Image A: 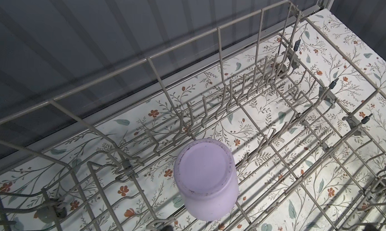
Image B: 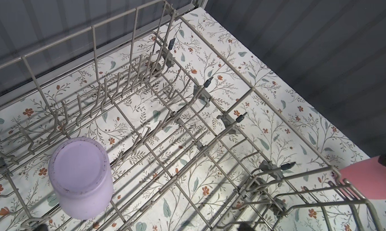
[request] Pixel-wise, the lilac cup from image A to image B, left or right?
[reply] left
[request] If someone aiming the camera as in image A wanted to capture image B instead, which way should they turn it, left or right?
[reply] right
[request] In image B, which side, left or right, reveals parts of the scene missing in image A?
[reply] right
